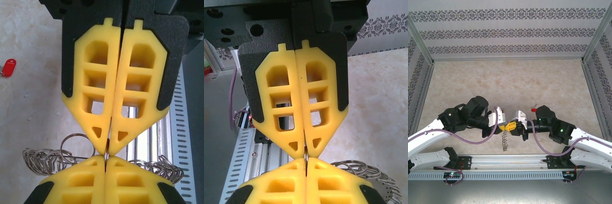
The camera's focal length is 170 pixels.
**Estimate how far from the lens the red key at (8, 68) is. Report lengths in inches. Reply in plain English.**
Approximately 14.3 inches.

**Measure the straight-line distance from the table at (13, 119) to the red key at (8, 68). Report lengths in inches. Reply in plain English.**
I get 4.6 inches.

**Of the table at (13, 119) and point (94, 24), which one is farther from the camera? Reply in plain English.**
The table at (13, 119), it's more distant.

**nearer the camera? point (90, 8) or the slotted rail at (179, 119)
Reply in plain English.**
Point (90, 8) is in front.

